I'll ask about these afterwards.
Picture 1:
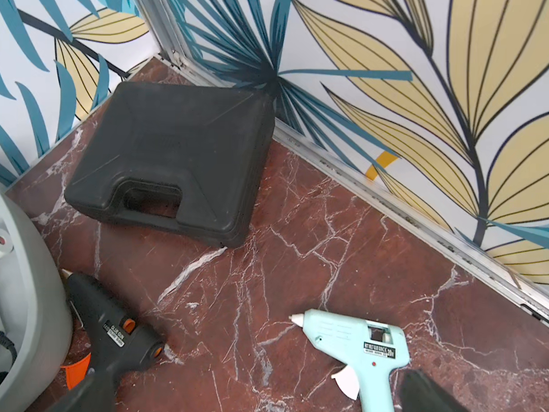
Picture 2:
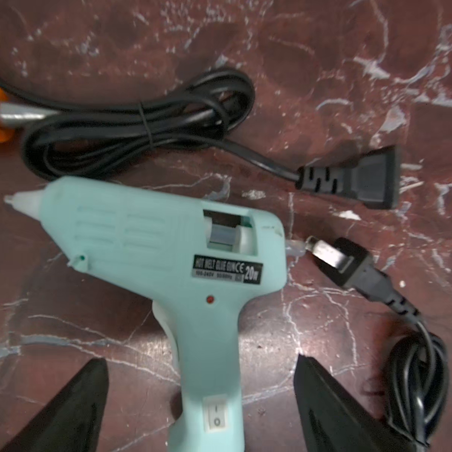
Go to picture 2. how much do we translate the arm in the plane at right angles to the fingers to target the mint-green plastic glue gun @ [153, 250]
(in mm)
18 mm to the left; 35 mm up

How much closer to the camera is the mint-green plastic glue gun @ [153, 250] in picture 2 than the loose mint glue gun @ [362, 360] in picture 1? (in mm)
188 mm

